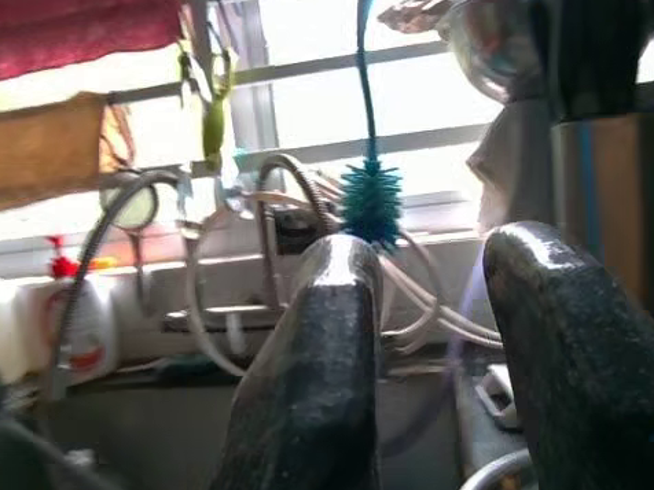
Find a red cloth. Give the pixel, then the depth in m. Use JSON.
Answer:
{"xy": [62, 6], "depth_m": 0.695}

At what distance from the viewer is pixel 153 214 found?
2.337 ft

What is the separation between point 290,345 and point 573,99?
0.387 meters

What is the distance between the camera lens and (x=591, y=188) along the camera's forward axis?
367 millimetres

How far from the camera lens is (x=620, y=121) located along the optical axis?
0.352 meters

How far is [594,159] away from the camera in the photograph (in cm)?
36.3

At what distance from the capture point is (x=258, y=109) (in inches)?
28.66

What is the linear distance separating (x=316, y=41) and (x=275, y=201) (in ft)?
0.741

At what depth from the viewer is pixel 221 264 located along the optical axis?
27.12 inches

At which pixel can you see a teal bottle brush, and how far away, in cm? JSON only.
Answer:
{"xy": [371, 190], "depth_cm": 47.7}

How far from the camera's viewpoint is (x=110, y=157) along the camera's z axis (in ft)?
2.309

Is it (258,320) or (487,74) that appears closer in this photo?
(487,74)

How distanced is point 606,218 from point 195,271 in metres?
0.450

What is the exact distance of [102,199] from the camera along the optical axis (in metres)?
0.722

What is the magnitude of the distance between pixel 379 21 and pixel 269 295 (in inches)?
12.47

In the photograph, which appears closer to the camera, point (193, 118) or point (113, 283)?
point (193, 118)

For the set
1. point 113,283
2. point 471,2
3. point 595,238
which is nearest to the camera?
point 595,238

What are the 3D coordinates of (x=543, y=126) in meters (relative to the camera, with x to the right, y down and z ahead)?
(0.182, -0.099, 0.453)

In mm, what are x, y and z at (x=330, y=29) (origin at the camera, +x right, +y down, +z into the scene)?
(4, -268, 690)
